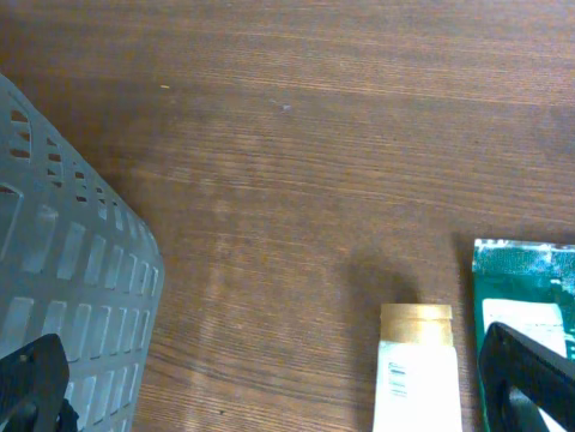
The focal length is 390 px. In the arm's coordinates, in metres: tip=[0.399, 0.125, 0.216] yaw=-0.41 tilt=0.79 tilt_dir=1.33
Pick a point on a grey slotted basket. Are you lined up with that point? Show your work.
Grey slotted basket: at (19, 253)
Where the gripper would land if lowered straight down: (308, 348)
Gap right in the picture ≈ -0.098 m
Gap up in the picture ≈ 0.034 m
Picture right, in the arm's axes = (cos(yaw), sin(yaw)) = (cos(-0.41), sin(-0.41)) = (0.917, -0.399)
Picture up, in the arm's axes = (-sin(yaw), cos(yaw)) = (0.399, 0.917)
Move = gap right · picture right + gap up · picture up = -0.098 · (0.917, -0.399) + 0.034 · (0.399, 0.917) = (-0.076, 0.070) m
Goal = tip + move = (0.399, 0.125) + (-0.076, 0.070) = (0.323, 0.195) m
Distance to move = √((-0.076)² + 0.070²) = 0.103 m
Lined up (within 0.02 m)? 0.103 ≥ 0.02, so no
